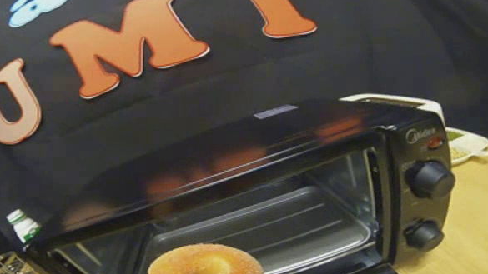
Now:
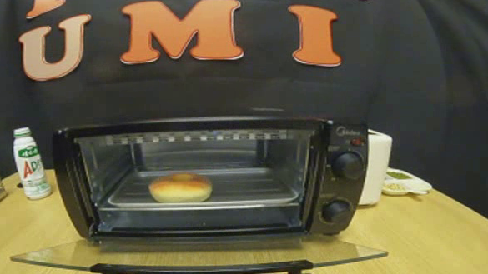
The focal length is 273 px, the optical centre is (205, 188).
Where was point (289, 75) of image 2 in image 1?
[271, 55]
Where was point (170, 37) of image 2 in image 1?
[119, 55]
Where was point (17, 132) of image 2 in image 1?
[13, 217]
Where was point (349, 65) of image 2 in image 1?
[326, 26]
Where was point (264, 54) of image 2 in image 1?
[231, 41]
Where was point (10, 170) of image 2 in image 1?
hidden
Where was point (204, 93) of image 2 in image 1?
[190, 105]
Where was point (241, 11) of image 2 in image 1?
[178, 2]
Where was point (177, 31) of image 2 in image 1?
[122, 45]
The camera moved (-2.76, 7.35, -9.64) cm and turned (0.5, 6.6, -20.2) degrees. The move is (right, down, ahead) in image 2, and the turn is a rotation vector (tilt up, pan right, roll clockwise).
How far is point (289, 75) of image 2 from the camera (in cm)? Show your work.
In image 1: (271, 55)
Lens distortion: too large to triangulate
Depth by eye ≈ 73.2 cm
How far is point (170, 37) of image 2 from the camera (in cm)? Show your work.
In image 1: (119, 55)
Lens distortion: too large to triangulate
Depth by eye ≈ 69.3 cm
